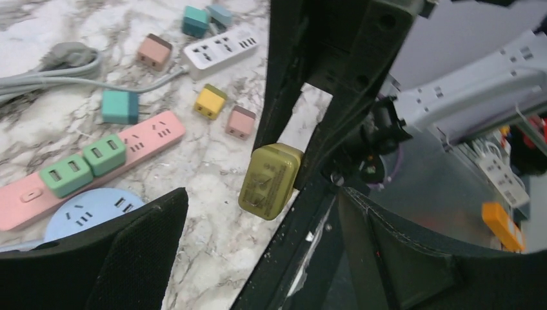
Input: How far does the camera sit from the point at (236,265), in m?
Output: 0.402
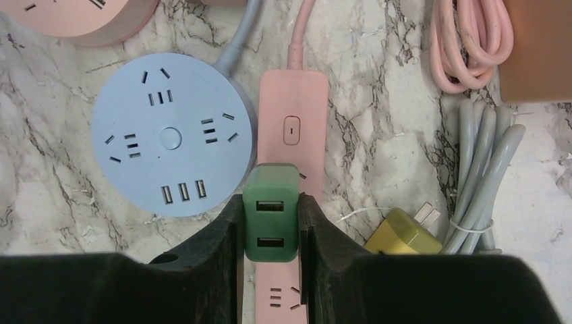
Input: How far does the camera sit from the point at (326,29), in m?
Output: 0.203
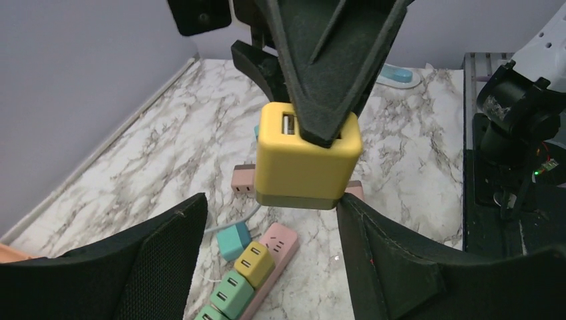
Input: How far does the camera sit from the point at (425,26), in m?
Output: 0.629
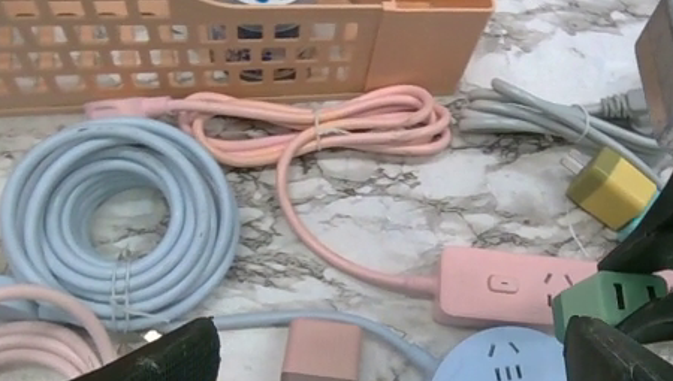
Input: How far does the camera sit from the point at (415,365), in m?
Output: 0.364
